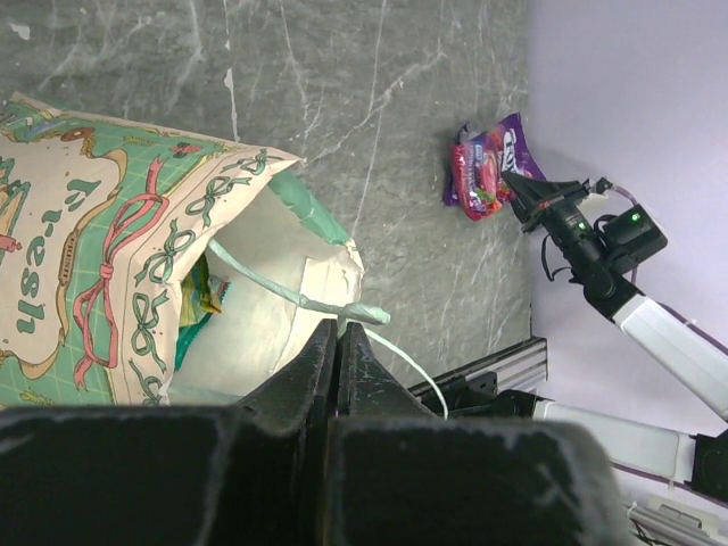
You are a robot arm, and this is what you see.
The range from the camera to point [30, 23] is 36.6 cm.
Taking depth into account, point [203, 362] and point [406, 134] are 45.2 cm apart.
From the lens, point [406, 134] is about 64.8 cm away.
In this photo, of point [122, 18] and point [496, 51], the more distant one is point [496, 51].
